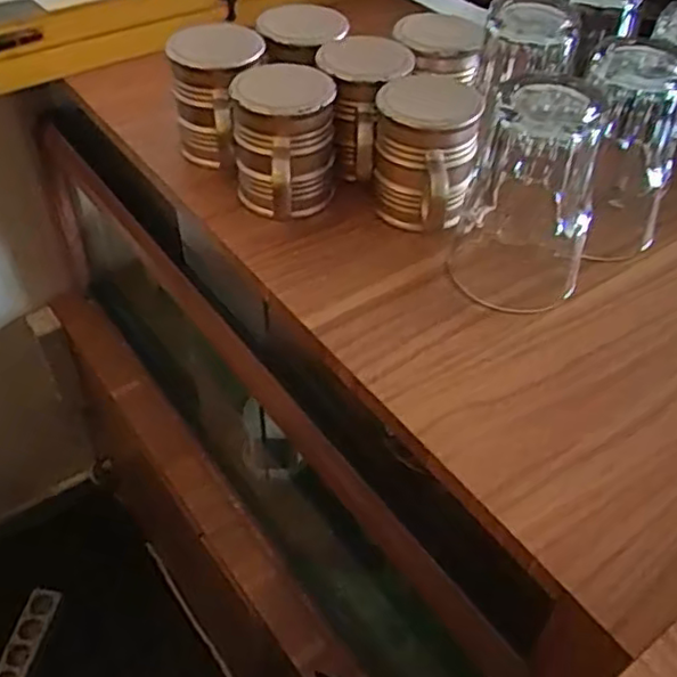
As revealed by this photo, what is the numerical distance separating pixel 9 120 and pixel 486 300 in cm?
67.2

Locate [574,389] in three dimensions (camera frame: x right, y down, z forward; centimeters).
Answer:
(14.2, 3.0, 43.8)

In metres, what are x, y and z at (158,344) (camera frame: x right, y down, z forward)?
(-0.266, 0.009, 1.088)

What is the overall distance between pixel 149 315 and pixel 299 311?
26.51 inches

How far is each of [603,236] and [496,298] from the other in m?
0.103

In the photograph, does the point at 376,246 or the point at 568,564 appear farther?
the point at 376,246

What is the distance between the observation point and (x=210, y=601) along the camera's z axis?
1326 mm

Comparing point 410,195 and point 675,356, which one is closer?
point 675,356

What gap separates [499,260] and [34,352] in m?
0.859

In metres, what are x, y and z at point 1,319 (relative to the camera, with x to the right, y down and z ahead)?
(-0.496, -0.028, 1.081)

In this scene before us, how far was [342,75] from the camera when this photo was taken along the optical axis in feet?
1.728

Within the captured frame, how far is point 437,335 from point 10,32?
1.585 feet

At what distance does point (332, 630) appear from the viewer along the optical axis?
0.771 m

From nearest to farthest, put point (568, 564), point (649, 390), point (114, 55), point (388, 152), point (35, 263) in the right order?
point (568, 564) < point (649, 390) < point (388, 152) < point (114, 55) < point (35, 263)

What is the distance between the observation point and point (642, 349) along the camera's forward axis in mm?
460

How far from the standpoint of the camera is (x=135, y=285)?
110.3cm

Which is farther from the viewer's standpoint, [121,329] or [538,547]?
[121,329]

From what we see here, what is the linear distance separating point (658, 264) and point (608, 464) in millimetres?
183

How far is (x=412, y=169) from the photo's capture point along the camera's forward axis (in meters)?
0.507

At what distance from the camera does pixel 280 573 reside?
0.817m

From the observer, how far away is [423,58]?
561 millimetres

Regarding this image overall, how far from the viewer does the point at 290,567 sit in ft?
2.684

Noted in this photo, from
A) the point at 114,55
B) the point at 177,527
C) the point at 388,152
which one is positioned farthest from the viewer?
the point at 177,527
